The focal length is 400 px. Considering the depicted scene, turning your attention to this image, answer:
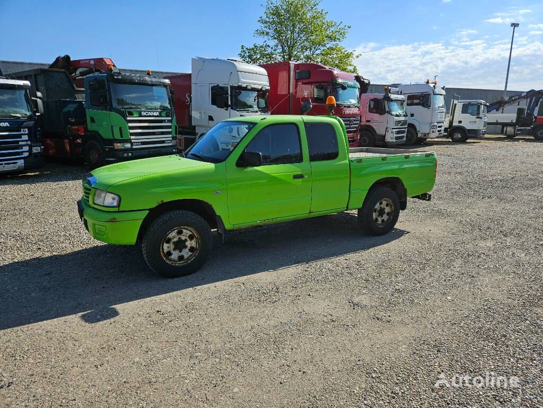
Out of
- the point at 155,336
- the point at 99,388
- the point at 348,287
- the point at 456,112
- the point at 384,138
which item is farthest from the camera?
the point at 456,112

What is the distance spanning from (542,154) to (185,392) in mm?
21127

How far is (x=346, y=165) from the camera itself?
5.90 meters

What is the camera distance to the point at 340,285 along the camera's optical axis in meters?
4.64

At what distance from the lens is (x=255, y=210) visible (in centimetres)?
519

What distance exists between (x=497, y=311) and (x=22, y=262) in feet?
18.9

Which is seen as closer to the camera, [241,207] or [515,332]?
[515,332]

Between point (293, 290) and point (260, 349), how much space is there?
47.2 inches

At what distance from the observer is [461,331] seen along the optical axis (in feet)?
12.0

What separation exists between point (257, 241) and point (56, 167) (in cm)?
1043

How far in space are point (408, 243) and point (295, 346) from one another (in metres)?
3.42

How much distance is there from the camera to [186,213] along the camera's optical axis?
4730mm

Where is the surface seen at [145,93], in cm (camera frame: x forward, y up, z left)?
(1199, 332, 382)

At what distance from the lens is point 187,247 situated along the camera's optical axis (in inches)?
190

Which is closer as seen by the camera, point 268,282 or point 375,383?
point 375,383

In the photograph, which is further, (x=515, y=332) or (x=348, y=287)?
(x=348, y=287)

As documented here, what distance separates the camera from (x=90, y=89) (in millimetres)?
11664

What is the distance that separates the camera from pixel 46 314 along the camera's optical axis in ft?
12.9

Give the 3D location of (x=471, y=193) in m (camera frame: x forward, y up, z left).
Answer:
(9.98, 0.27, -5.02)

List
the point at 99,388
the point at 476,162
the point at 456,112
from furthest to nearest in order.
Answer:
the point at 456,112 → the point at 476,162 → the point at 99,388

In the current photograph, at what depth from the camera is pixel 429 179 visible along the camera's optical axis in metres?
6.92

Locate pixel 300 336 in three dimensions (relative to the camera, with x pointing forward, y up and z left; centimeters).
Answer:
(357, -119, -26)

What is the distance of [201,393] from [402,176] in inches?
194
